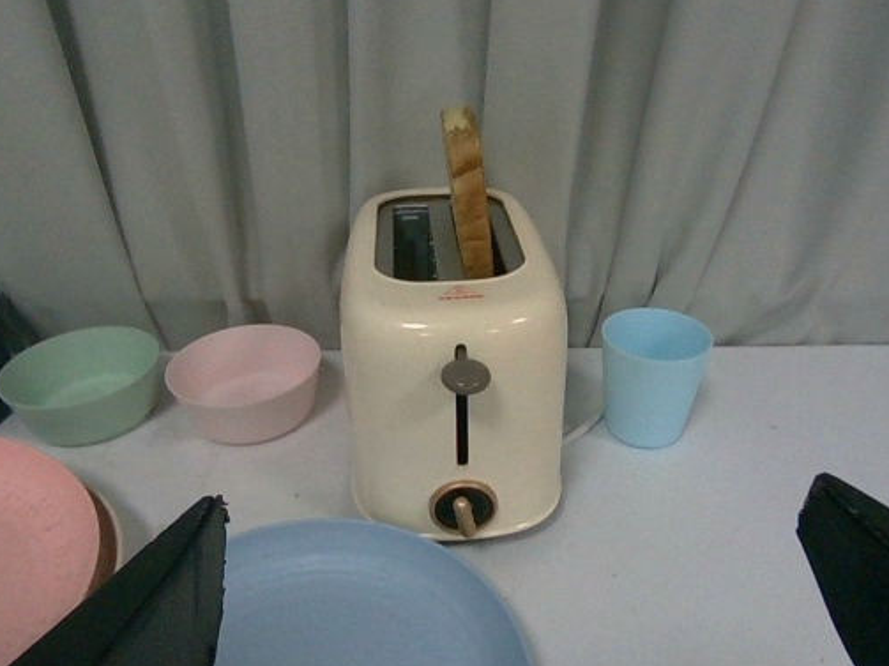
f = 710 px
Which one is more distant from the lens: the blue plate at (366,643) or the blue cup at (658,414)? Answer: The blue cup
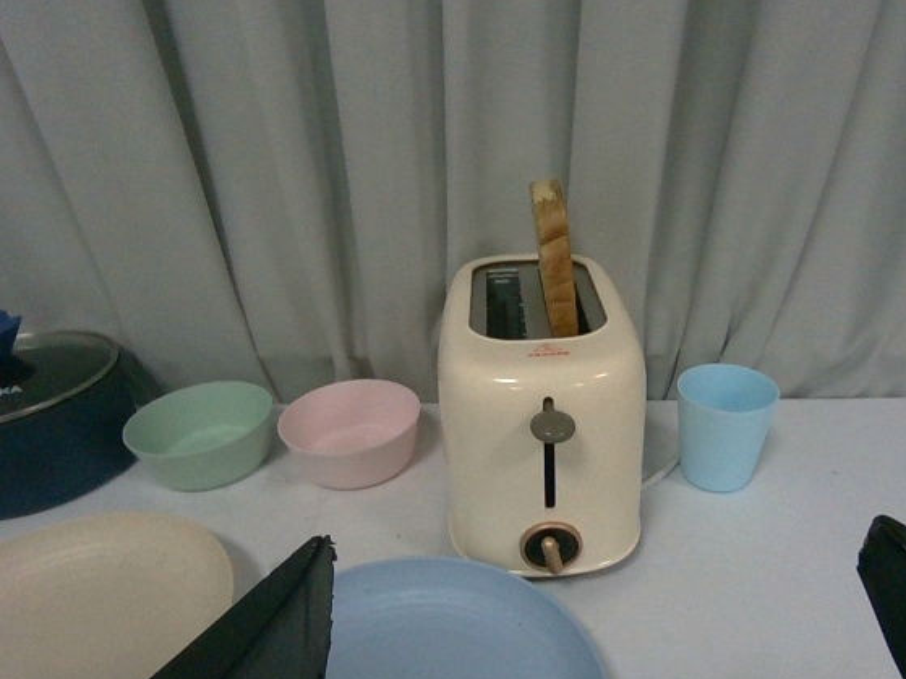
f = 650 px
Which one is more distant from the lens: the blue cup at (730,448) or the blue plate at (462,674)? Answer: The blue cup
